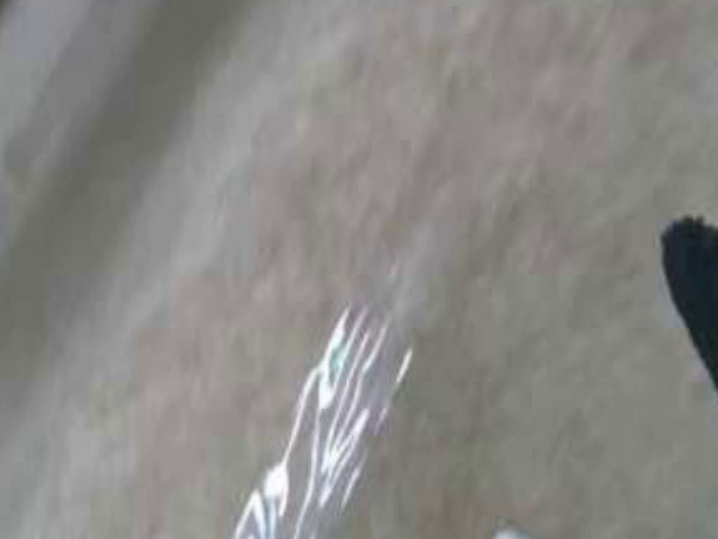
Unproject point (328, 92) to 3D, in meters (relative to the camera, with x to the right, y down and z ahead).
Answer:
(-0.019, -0.077, 0.470)

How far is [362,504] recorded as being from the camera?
37.4 cm

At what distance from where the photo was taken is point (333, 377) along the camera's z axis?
1.322 feet

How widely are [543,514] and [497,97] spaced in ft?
0.52

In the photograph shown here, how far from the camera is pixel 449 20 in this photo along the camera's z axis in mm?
447

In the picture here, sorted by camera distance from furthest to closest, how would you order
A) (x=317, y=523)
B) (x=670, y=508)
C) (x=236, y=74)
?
(x=236, y=74) → (x=317, y=523) → (x=670, y=508)

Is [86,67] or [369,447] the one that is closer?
[369,447]

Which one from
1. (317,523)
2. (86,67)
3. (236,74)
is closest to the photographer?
(317,523)

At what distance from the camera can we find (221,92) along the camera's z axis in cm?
51.3

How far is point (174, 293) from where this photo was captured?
18.60 inches

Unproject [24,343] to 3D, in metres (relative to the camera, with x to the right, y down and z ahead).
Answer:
(-0.224, 0.038, 0.520)

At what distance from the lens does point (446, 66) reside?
1.436ft

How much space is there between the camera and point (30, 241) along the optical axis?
555 mm

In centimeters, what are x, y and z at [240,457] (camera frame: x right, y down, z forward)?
(-6.2, 7.2, 41.2)

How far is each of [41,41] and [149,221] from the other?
0.23m

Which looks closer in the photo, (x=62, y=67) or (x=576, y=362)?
(x=576, y=362)

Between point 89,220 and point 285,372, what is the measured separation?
0.644 ft

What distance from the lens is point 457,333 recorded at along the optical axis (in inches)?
15.02

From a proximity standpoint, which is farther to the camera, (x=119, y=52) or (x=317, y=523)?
(x=119, y=52)

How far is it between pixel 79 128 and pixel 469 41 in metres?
0.30

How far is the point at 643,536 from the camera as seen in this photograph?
320 mm

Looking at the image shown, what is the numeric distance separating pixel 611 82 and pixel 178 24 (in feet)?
1.00

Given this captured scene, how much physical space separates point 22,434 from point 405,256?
0.26 metres
